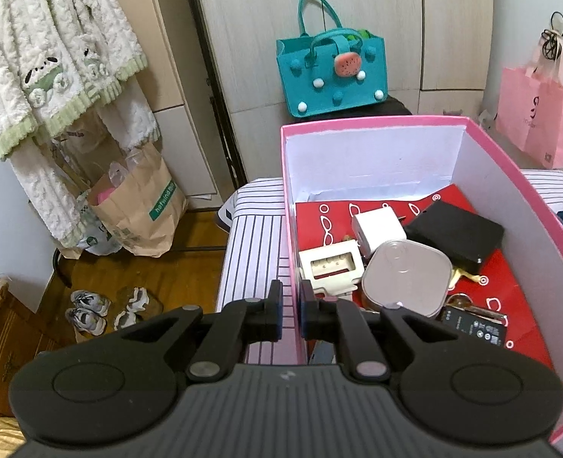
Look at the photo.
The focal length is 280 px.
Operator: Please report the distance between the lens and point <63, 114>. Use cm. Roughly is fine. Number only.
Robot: 51
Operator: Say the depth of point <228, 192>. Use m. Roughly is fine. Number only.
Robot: 1.37
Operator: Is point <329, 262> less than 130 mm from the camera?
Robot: No
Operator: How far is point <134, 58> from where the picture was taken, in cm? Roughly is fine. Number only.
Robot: 67
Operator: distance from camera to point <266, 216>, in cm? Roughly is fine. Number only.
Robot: 33
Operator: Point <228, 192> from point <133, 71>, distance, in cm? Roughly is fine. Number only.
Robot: 77
